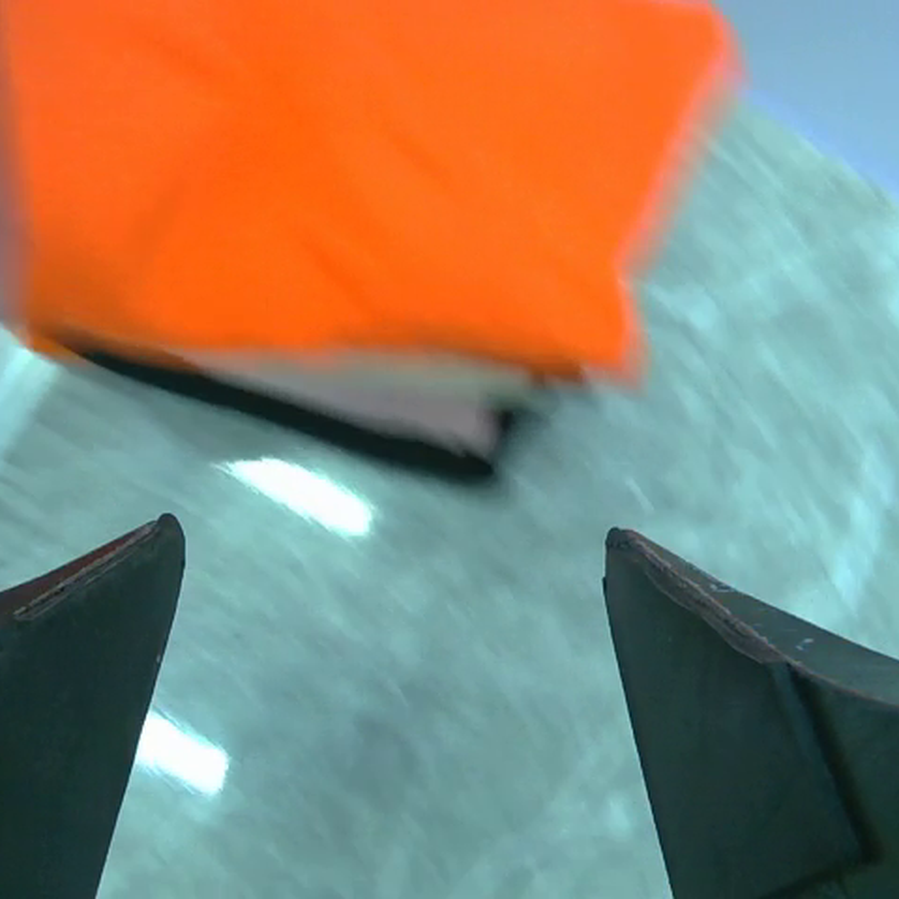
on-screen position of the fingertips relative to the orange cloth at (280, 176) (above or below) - below
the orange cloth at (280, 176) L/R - left
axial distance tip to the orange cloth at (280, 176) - 0.15 metres
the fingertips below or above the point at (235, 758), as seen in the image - above
